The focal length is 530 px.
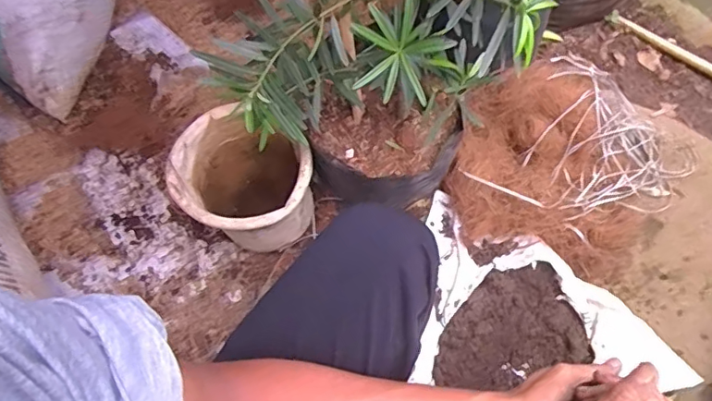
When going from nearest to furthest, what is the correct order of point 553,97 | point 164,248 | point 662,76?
point 553,97 < point 164,248 < point 662,76

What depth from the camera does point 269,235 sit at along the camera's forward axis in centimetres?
83.8

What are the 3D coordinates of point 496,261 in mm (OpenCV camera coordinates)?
(217, 95, 824)

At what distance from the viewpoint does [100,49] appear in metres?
1.12

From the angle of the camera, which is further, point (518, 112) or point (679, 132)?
point (679, 132)

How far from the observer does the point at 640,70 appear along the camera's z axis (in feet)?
3.54

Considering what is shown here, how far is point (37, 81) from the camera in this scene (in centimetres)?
100.2

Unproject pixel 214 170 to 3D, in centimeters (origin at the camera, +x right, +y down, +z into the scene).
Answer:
(-24.6, -5.2, 92.7)

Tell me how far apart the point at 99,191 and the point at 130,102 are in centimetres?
20.2

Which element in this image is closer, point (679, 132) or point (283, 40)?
point (283, 40)

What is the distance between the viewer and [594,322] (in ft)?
2.60

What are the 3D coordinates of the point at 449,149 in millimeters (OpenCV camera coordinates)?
(133, -73, 753)

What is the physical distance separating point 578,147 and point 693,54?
1.446ft

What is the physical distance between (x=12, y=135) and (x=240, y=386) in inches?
33.51

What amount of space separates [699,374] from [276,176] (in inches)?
28.68

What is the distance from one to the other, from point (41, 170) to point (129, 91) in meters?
0.23

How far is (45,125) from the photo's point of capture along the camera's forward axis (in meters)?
1.04

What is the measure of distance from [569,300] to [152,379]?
66.1 centimetres

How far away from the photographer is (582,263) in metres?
0.83

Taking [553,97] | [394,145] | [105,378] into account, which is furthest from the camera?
[553,97]

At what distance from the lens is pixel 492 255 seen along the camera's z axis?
0.83 m

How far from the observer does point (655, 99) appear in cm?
103.6
